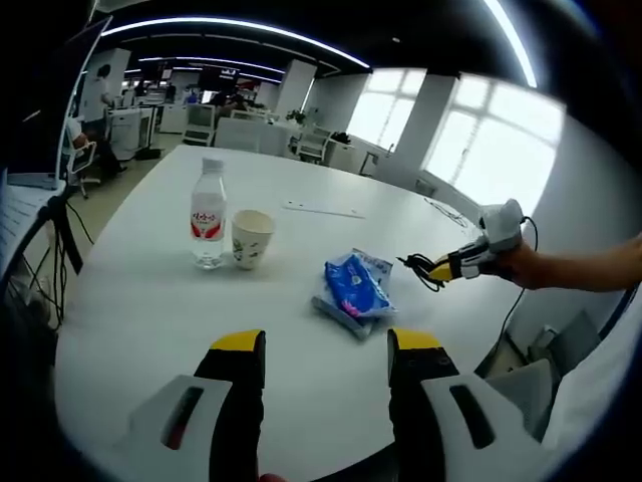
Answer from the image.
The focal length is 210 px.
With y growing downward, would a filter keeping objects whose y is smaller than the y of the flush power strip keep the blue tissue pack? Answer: no
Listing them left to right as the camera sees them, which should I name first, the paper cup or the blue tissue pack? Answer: the paper cup
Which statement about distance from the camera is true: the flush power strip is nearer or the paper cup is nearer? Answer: the paper cup is nearer
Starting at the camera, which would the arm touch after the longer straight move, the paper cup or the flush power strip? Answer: the flush power strip
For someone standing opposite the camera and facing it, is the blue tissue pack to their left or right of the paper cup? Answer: left
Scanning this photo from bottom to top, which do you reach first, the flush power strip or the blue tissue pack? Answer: the blue tissue pack
